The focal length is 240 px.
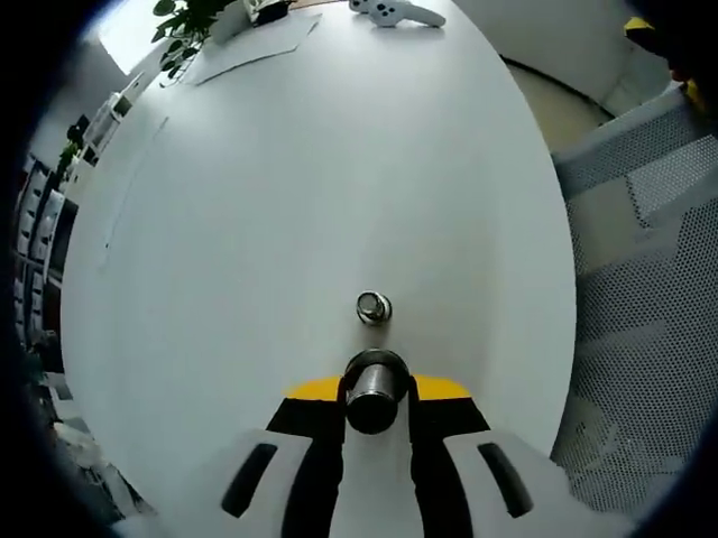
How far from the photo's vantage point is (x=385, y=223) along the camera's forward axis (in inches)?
6.39

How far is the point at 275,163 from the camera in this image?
18.0 centimetres

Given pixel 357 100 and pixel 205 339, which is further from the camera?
pixel 357 100

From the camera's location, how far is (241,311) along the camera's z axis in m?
0.16

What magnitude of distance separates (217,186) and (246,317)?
132 millimetres

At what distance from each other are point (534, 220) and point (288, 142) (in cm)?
22.3

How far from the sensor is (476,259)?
0.15 m

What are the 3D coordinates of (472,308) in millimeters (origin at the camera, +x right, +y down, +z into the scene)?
(66, 24, 147)

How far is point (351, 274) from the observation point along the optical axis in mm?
157

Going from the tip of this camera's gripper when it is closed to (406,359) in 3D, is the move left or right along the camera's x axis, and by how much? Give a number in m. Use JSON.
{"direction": "right", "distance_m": 0.023}

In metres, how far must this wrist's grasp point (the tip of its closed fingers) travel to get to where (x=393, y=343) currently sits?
0.03

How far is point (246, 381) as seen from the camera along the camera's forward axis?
5.70 inches

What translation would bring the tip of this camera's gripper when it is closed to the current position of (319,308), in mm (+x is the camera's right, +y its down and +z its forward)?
(-34, -26, 29)

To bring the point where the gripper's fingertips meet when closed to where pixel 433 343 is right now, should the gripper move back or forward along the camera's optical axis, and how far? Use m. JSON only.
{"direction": "forward", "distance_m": 0.020}

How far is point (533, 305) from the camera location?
0.475ft

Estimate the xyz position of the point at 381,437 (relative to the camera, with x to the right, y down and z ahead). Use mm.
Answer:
(5, 112, 133)

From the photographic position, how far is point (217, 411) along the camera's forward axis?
0.458 feet

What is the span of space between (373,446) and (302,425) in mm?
98

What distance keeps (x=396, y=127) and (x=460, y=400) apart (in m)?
0.21

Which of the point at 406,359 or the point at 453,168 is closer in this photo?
the point at 406,359

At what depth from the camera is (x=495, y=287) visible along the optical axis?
0.15 m

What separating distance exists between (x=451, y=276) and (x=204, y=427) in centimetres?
24.5

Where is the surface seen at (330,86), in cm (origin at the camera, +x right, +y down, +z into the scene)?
(-4.8, -20.5, 20.0)

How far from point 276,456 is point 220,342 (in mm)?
138

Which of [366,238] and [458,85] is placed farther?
[458,85]
